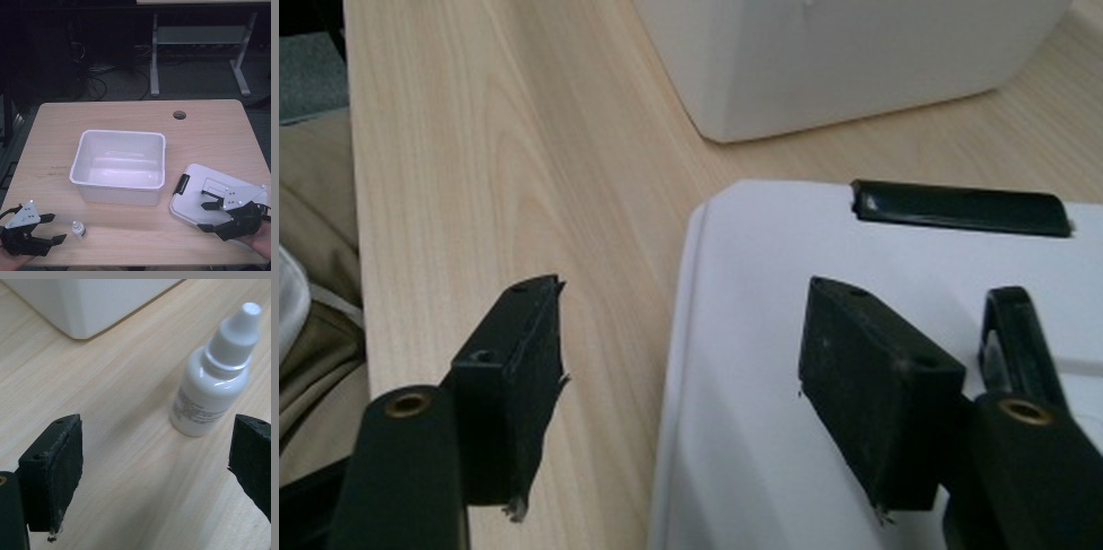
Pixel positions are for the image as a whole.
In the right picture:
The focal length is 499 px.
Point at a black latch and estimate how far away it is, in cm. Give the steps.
Position in the image: (962, 204)
Opposite edges: (855, 201), (1067, 216)
Span in pixels = √((1067 − 855)² + (216 − 201)²) = 213 px
Physical span ≈ 7.0 cm
Depth = focal length × physical span / span in pixels = 499 × 7.0 / 213 = 16.4 cm
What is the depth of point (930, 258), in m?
0.162
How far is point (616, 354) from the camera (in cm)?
17.6
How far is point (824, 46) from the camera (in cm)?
18.4
